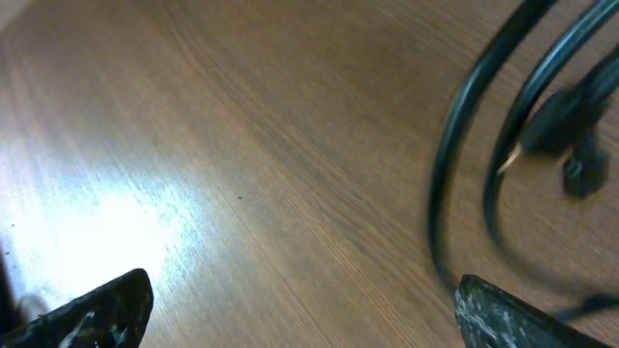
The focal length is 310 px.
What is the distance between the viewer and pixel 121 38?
0.423 m

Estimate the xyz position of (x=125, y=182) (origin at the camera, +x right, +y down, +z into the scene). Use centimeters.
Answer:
(-19.5, 1.0, 33.6)

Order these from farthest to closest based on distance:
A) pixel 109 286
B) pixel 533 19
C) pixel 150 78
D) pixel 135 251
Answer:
pixel 150 78 → pixel 135 251 → pixel 533 19 → pixel 109 286

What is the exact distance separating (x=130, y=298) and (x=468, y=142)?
246mm

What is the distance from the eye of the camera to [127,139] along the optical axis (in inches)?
14.01

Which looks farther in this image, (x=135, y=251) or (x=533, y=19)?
(x=135, y=251)

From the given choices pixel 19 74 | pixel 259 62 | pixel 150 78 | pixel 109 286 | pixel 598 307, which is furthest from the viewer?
pixel 19 74

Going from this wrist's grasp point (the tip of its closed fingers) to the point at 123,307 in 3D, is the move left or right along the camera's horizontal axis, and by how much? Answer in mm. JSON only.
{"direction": "left", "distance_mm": 47}

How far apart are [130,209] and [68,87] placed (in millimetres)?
230

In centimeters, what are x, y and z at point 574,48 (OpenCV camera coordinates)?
(20.8, -9.6, 24.2)

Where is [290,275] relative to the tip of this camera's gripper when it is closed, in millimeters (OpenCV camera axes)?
(-13, 47, 158)

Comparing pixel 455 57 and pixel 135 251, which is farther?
pixel 135 251

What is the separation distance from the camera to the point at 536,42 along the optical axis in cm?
25.7

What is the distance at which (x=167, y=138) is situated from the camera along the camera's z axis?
1.112 feet

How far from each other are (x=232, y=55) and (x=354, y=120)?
167mm

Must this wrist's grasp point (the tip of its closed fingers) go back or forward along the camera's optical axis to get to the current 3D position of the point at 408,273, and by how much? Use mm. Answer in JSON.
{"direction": "forward", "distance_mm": 134}

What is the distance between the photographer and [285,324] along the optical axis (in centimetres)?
24.1

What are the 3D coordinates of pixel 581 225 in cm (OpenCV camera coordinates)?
(18.4, 3.5, 20.8)

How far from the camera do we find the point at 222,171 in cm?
30.4

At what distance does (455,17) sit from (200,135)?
271 millimetres

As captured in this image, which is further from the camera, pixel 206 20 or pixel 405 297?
pixel 206 20

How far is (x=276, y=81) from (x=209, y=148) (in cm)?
9.6

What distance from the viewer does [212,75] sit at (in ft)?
1.150

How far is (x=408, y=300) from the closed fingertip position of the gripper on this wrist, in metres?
0.158

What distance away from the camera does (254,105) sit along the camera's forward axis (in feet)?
1.048

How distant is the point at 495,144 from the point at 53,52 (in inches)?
23.04

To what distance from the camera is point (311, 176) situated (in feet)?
0.904
